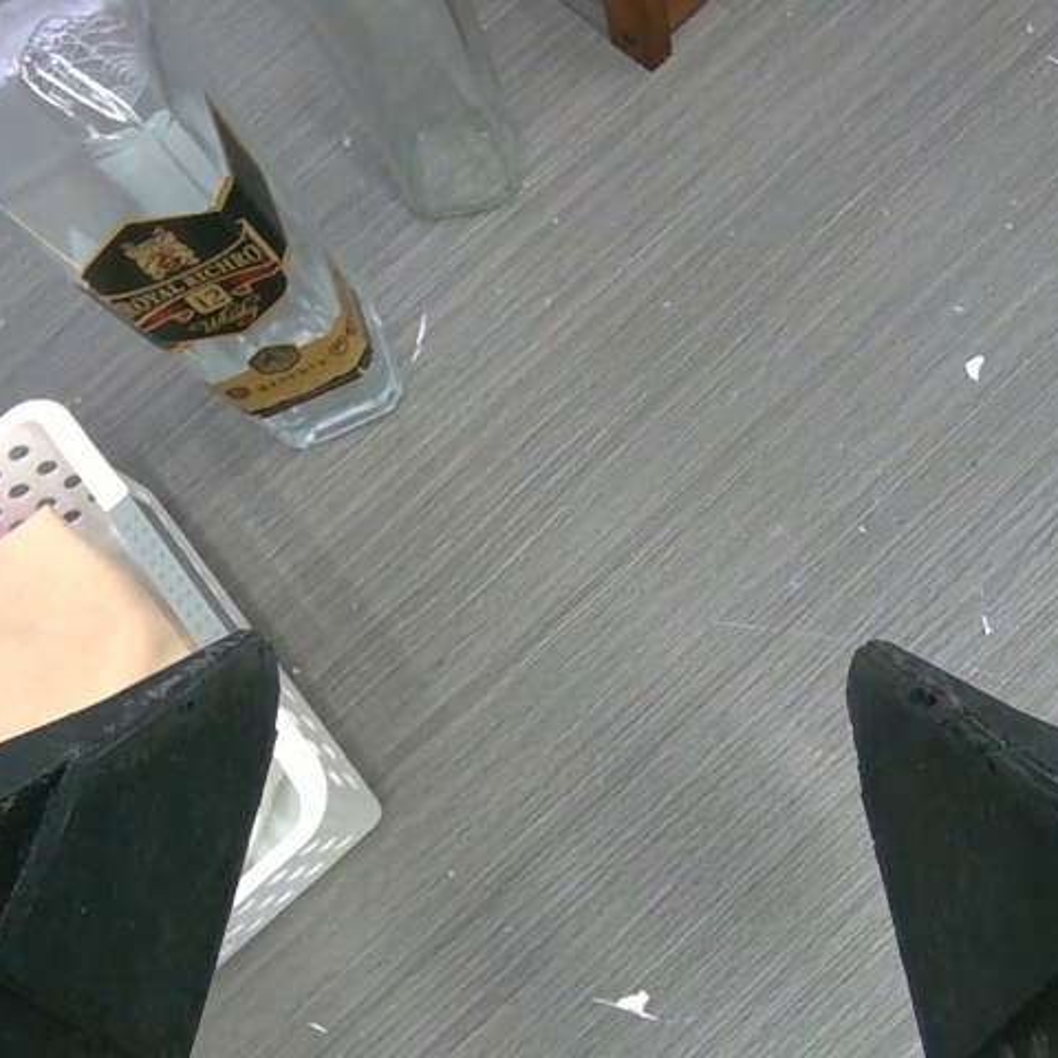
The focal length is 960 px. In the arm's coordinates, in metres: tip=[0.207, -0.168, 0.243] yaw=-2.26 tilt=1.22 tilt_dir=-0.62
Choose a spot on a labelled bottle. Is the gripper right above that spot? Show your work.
Labelled bottle: at (98, 148)
Going straight down, the gripper lands at: (681, 779)
Error right in the image ≈ -0.135 m
Error up in the image ≈ 0.149 m
Image right, in the arm's axes = (cos(yaw), sin(yaw)) = (cos(-2.26), sin(-2.26)) = (-0.636, -0.772)
Image up, in the arm's axes = (-sin(yaw), cos(yaw)) = (0.772, -0.636)
Move = error right × image right + error up × image up = -0.135 × (-0.636, -0.772) + 0.149 × (0.772, -0.636) = (0.201, 0.009) m
Goal = tip + move = (0.207, -0.168) + (0.201, 0.009) = (0.408, -0.159) m
Distance to move = √(0.201² + 0.009²) = 0.201 m
Lined up (within 0.02 m)? 0.201 ≥ 0.02, so no
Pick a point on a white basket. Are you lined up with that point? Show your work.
White basket: at (34, 463)
Going straight down, the gripper lands at: (681, 779)
Error right in the image ≈ -0.251 m
Error up in the image ≈ 0.122 m
Image right, in the arm's axes = (cos(yaw), sin(yaw)) = (cos(-2.26), sin(-2.26)) = (-0.636, -0.772)
Image up, in the arm's axes = (-sin(yaw), cos(yaw)) = (0.772, -0.636)
Move = error right × image right + error up × image up = -0.251 × (-0.636, -0.772) + 0.122 × (0.772, -0.636) = (0.254, 0.116) m
Goal = tip + move = (0.207, -0.168) + (0.254, 0.116) = (0.461, -0.052) m
Distance to move = √(0.254² + 0.116²) = 0.279 m
Lined up (within 0.02 m)? 0.279 ≥ 0.02, so no
